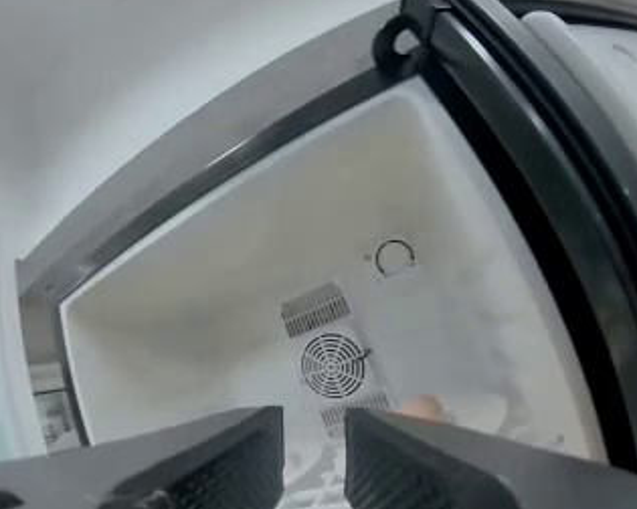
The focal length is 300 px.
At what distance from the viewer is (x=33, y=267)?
5.023 feet

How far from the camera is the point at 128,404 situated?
26.7 centimetres

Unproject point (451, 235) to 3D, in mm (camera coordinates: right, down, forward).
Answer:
(109, -16, 239)

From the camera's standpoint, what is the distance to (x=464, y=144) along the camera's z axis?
0.153 meters

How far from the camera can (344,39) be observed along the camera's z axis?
3.633 feet

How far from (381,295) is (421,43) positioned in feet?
0.887

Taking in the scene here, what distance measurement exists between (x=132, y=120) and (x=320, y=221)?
1.543m

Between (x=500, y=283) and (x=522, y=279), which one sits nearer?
(x=522, y=279)

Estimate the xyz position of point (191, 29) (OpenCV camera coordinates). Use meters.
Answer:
(-0.669, -1.205, 1.353)

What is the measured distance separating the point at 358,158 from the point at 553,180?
0.422 feet

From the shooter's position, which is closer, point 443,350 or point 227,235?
point 227,235

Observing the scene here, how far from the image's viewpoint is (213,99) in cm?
116.9

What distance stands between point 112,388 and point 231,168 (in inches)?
9.97

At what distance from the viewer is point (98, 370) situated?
10.07 inches

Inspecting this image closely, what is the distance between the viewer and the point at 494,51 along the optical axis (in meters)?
0.110

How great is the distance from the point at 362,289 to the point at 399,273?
4.8 cm

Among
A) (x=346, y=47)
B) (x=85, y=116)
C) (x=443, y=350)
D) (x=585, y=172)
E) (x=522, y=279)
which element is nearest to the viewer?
(x=585, y=172)

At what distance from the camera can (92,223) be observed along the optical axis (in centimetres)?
147.1

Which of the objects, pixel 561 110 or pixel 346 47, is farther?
pixel 346 47

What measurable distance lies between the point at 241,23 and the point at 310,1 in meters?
0.343

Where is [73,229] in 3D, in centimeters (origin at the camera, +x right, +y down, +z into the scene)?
(-137.2, -15.0, 144.5)

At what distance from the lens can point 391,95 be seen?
0.564ft

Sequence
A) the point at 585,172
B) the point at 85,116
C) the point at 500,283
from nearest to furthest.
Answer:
1. the point at 585,172
2. the point at 500,283
3. the point at 85,116
